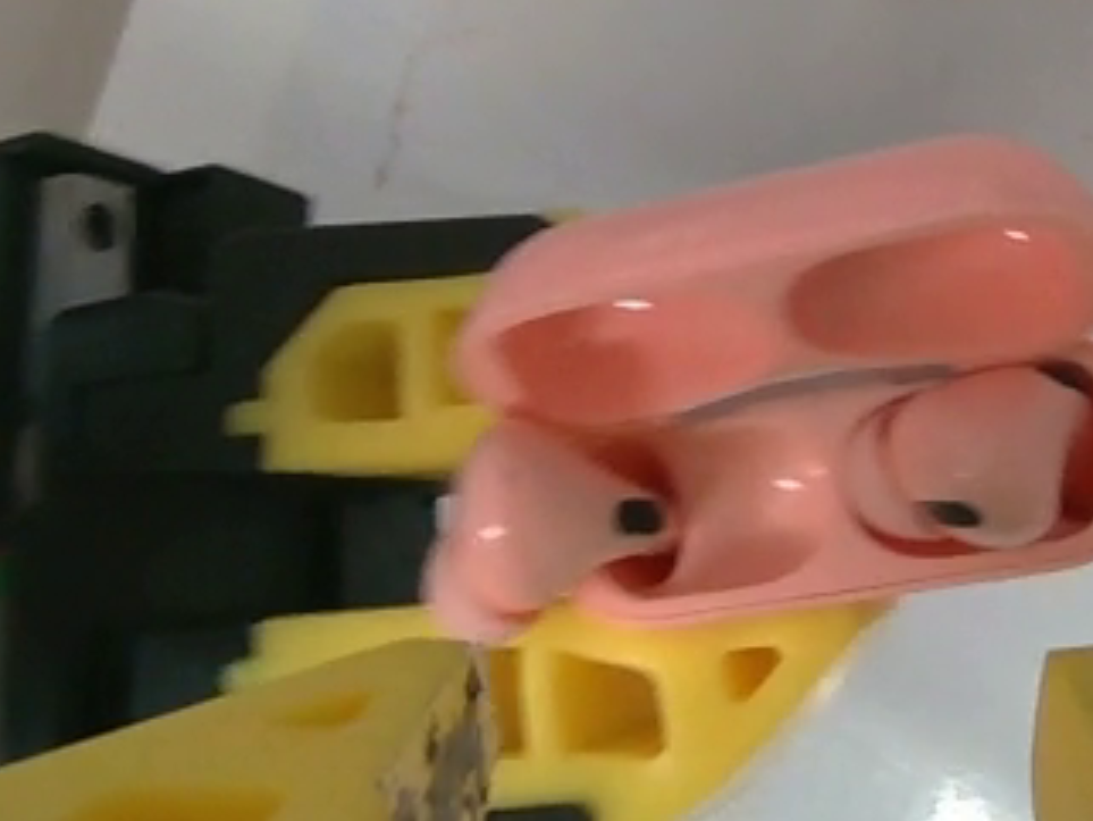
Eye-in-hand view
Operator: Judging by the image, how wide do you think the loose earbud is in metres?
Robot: roughly 0.019m
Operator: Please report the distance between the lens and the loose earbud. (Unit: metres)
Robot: roughly 0.119m
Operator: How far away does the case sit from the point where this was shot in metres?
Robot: roughly 0.116m
